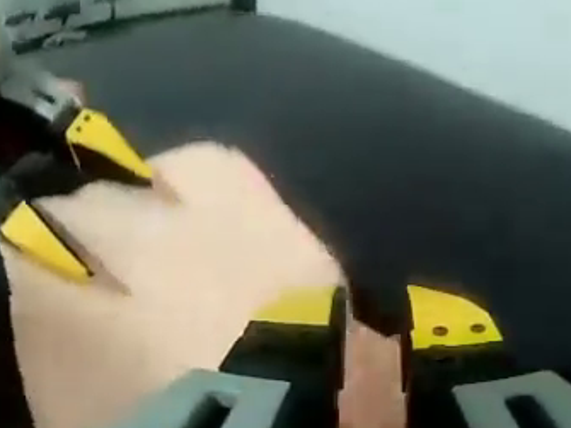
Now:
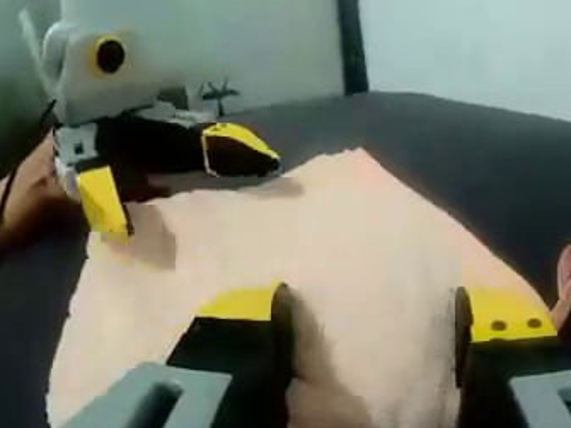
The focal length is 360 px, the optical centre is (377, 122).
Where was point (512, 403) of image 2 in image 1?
on the gripper
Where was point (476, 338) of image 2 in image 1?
on the gripper
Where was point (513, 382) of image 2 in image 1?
on the gripper
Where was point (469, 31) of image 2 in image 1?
out of view
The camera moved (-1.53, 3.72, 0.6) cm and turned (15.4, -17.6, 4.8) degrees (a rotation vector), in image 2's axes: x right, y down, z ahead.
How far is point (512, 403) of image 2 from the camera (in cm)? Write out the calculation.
Match in image 1: it moves with the camera, so can't triangulate
Depth ≈ 4.7 cm
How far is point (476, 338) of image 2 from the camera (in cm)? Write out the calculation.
Match in image 1: it moves with the camera, so can't triangulate
Depth ≈ 7.2 cm
